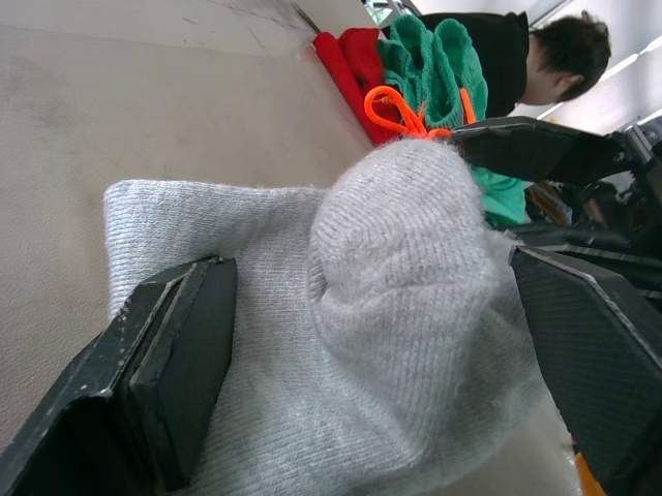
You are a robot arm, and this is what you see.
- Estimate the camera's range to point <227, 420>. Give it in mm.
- 80 millimetres
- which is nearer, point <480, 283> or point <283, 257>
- Point <480, 283>
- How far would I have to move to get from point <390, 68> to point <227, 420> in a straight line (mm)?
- 325 millimetres
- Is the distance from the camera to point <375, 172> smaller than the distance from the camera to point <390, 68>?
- Yes
